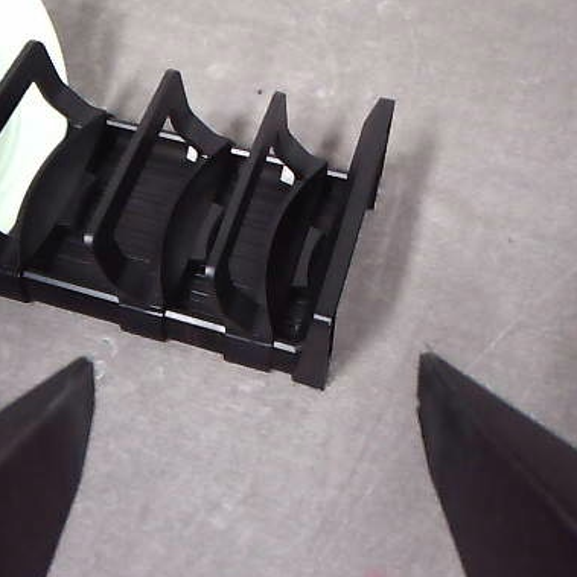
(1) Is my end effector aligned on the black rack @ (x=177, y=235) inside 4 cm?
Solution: no
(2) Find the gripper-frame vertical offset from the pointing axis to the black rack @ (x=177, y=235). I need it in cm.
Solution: down by 6.4
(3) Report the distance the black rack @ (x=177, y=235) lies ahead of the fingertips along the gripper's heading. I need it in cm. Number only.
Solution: 21.8
